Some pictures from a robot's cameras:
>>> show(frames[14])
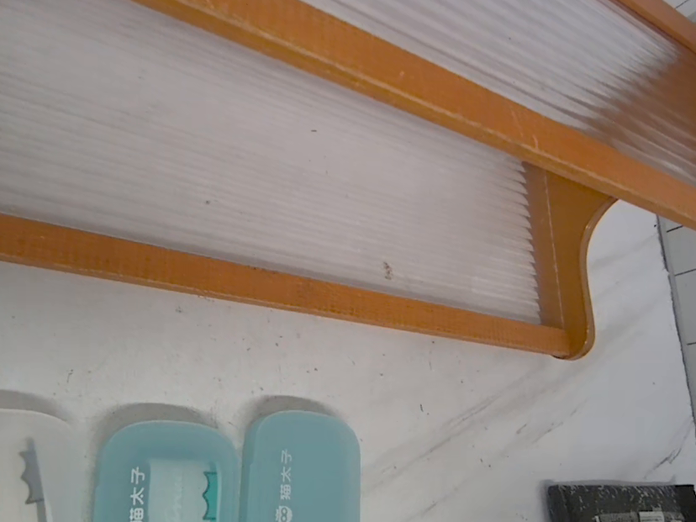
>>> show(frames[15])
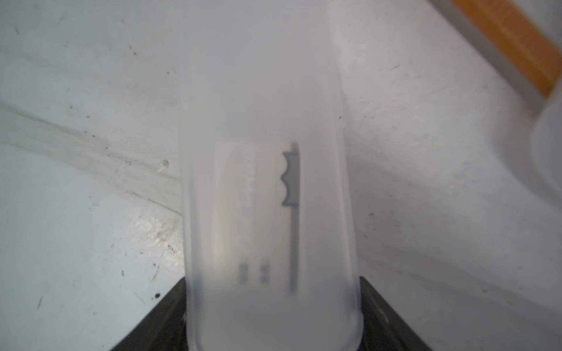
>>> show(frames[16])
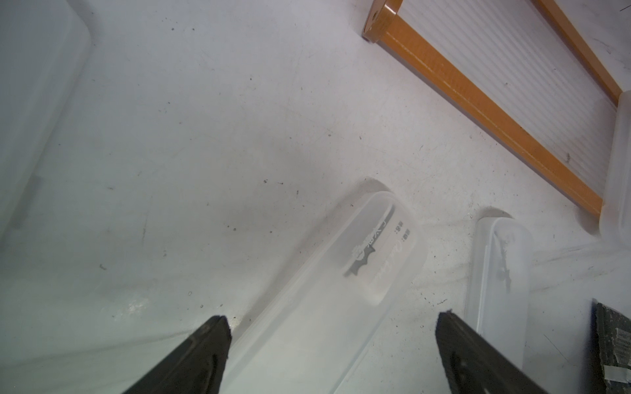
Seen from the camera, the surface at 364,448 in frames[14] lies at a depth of 370mm.
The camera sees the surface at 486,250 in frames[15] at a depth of 128mm.
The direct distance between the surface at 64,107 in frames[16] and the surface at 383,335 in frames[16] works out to 250mm.
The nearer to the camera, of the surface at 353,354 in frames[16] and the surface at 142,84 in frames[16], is the surface at 142,84 in frames[16].
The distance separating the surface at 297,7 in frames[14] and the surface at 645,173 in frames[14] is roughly 214mm.
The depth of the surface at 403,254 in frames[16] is 195mm.
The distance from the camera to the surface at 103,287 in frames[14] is 289mm.
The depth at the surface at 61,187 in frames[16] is 114mm.
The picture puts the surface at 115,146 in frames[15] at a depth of 114mm.
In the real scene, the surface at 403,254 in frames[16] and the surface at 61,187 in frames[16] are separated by 228mm, point to point.
